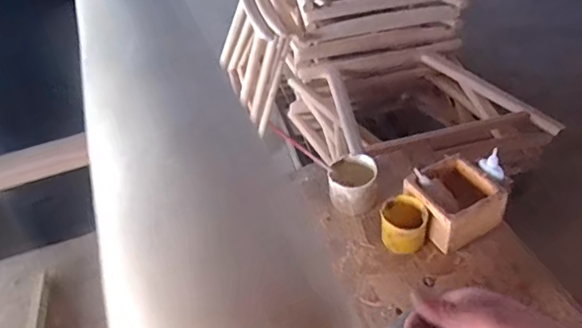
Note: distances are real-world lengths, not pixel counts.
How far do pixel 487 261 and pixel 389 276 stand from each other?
0.158 m

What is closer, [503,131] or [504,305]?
[504,305]

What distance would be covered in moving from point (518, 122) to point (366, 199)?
0.947 meters

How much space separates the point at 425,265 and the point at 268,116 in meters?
1.340

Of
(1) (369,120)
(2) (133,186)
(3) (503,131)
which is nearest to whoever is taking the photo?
(2) (133,186)

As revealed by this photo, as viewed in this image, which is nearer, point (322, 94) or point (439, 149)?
point (439, 149)

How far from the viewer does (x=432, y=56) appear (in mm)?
1798

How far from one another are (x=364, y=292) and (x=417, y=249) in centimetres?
11.4

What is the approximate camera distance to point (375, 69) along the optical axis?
197.7 cm

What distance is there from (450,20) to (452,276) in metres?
1.443

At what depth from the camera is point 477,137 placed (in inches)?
63.13

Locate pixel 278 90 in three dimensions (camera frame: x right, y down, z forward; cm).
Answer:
(-5.3, -31.4, 209.2)

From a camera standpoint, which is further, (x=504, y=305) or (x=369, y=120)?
(x=369, y=120)

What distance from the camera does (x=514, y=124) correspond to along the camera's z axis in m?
1.570

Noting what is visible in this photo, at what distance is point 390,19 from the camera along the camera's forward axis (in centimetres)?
209.5

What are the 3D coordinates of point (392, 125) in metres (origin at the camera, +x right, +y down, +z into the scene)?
(0.426, -0.163, 2.057)

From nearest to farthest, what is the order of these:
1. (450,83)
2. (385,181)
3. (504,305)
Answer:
1. (504,305)
2. (385,181)
3. (450,83)

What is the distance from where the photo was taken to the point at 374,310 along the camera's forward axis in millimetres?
738

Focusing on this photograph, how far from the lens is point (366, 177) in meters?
0.880

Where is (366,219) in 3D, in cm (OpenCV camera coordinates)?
(13.7, 9.9, 88.2)

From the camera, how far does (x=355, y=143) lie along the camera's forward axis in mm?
1548

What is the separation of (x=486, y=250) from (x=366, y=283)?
204mm

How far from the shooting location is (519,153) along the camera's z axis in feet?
5.240
